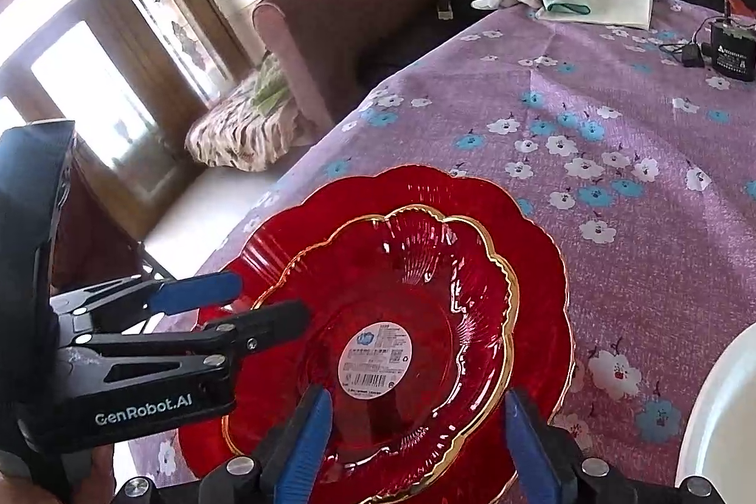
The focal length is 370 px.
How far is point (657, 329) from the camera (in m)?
0.16
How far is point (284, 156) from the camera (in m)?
1.88
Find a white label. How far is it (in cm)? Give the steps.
Position in the image: (397, 338)
Opposite edges: (347, 394), (401, 326)
Size in the image = sqrt((401 - 347)**2 + (394 - 326)**2) = 87 px
Physical size ~ 4.4 cm
Depth = focal length * physical size / size in the image = 370 * 4.4 / 87 = 18.7 cm
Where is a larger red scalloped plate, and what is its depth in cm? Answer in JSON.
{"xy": [531, 253], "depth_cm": 15.2}
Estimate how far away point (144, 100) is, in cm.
198.6
